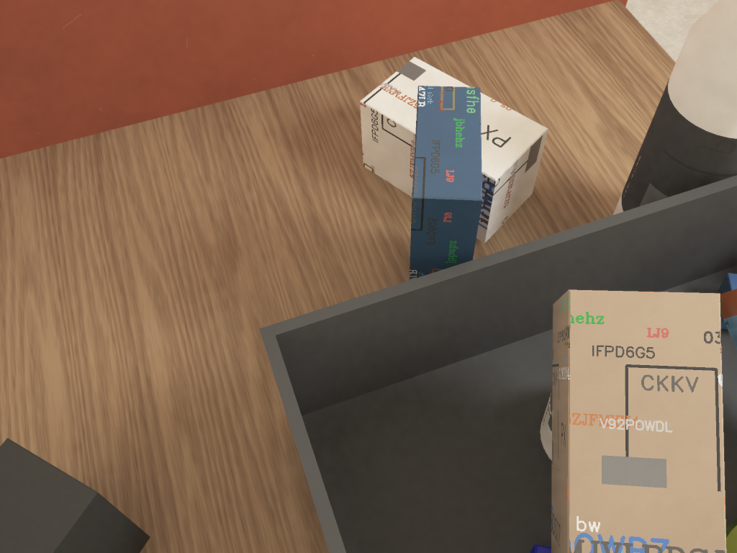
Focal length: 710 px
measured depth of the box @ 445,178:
38.6 centimeters
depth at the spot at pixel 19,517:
36.3 centimeters
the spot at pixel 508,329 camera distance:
49.5 centimeters
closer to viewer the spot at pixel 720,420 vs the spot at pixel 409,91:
The spot at pixel 720,420
